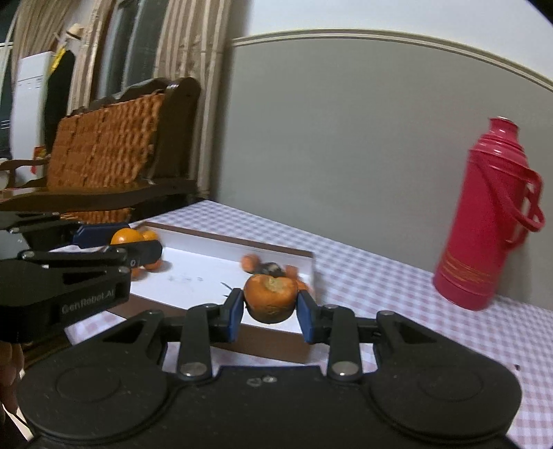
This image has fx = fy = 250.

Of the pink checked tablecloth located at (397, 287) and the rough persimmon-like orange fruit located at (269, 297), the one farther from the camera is the pink checked tablecloth.
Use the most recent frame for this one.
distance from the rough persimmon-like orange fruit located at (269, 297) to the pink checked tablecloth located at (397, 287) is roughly 15.7 inches
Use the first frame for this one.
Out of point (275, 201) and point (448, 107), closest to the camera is point (448, 107).
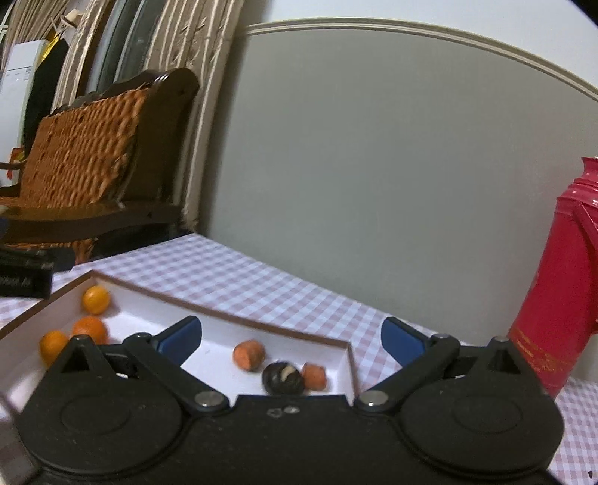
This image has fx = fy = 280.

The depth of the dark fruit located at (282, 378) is 9.4 inches.
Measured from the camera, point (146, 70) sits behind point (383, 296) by 3.3 inches.
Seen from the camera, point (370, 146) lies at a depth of 18.7 inches.
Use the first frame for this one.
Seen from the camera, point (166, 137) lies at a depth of 27.5 inches.
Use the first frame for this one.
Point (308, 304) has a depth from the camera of 4.6 inches.
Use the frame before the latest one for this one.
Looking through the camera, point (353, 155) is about 23.5 inches away.
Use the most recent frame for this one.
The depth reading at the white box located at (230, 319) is 11.5 inches.
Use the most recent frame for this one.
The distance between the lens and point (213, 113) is 23.1 inches.
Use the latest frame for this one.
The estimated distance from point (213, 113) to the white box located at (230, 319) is 20.3 inches.
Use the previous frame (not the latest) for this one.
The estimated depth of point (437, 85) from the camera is 17.0 inches.
